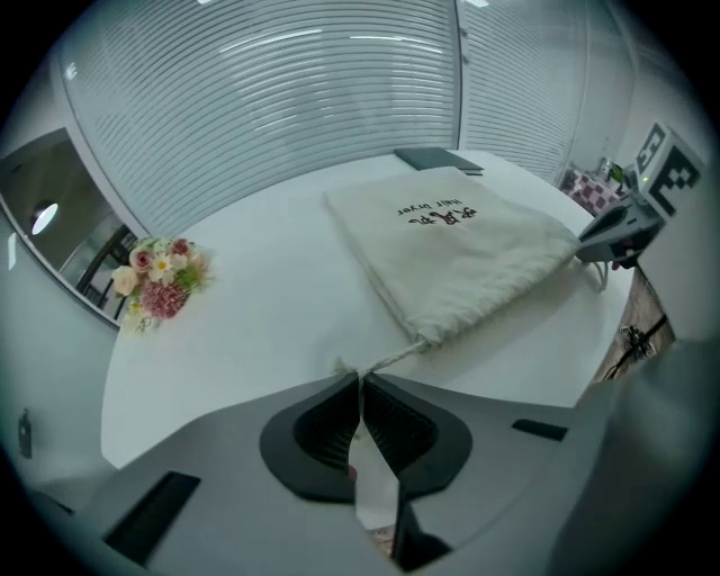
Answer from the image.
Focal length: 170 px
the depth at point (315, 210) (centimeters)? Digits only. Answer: 25.3
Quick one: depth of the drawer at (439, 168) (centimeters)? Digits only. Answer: drawer not found
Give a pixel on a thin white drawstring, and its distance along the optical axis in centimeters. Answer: (396, 357), 12.3 centimetres
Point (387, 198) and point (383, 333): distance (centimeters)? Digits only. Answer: 19.8
